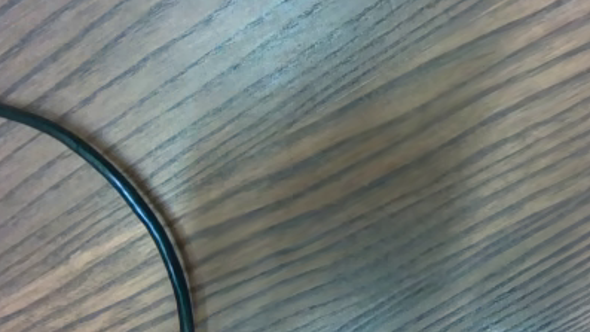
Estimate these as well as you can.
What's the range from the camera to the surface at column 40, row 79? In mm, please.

178

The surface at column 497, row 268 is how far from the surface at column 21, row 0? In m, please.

0.194

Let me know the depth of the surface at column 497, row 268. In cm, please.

17.4

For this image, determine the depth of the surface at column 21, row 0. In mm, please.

175

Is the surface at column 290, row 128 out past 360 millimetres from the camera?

No.

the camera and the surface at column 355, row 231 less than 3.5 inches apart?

No.

